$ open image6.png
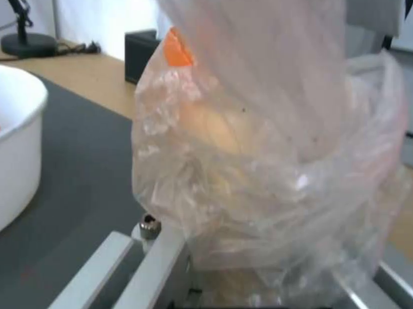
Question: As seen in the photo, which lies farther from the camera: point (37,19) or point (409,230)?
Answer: point (37,19)

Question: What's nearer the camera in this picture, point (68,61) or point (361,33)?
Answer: point (68,61)

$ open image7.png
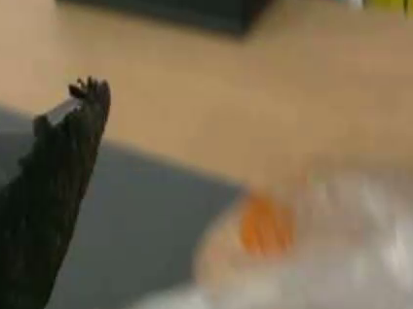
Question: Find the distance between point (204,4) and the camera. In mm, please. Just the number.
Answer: 394

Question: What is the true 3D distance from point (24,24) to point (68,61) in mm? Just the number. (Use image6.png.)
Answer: 160

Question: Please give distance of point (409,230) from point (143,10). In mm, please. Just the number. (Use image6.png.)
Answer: 730

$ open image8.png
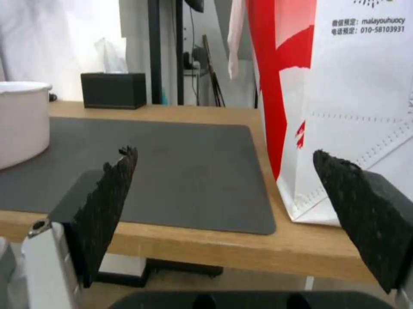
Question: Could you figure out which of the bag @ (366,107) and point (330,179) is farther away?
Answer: bag @ (366,107)

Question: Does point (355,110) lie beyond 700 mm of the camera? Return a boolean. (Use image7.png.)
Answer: false

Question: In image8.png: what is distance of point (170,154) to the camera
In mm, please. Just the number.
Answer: 441

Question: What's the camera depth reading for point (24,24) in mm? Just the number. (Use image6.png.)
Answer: 702

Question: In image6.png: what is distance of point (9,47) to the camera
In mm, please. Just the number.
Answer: 667

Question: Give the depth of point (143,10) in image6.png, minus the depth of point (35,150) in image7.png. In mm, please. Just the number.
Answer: 622

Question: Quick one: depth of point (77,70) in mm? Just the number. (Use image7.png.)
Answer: 366

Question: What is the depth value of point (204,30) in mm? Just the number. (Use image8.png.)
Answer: 2833

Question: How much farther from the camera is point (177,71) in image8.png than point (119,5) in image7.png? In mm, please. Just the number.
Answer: 1059

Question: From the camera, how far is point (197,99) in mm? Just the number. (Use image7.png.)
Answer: 329

